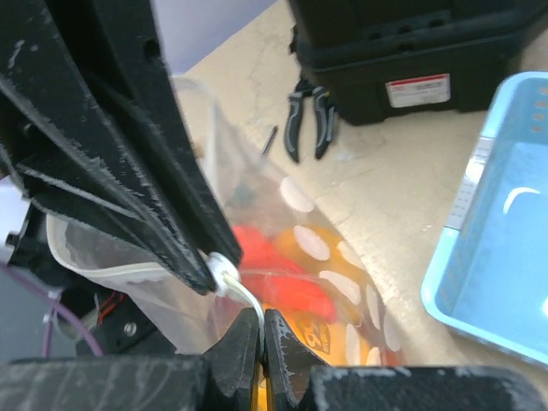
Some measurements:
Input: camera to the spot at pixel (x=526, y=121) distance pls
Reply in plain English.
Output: Relative to the camera, the spot at pixel (x=526, y=121) sits at a depth of 35.5 cm.
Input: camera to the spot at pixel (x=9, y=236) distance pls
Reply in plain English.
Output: Relative to the camera, the spot at pixel (x=9, y=236) sits at a depth of 36.5 cm.
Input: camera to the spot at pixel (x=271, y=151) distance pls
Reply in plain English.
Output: Relative to the camera, the spot at pixel (x=271, y=151) sits at a depth of 50.1 cm.
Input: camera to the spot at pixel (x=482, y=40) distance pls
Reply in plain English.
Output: Relative to the camera, the spot at pixel (x=482, y=40) sits at a depth of 32.1 cm.
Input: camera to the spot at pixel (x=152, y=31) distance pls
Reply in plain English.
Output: Relative to the camera, the spot at pixel (x=152, y=31) sits at a depth of 12.0 cm.
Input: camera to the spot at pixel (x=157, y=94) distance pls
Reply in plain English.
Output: Relative to the camera, the spot at pixel (x=157, y=94) sits at a depth of 12.6 cm.
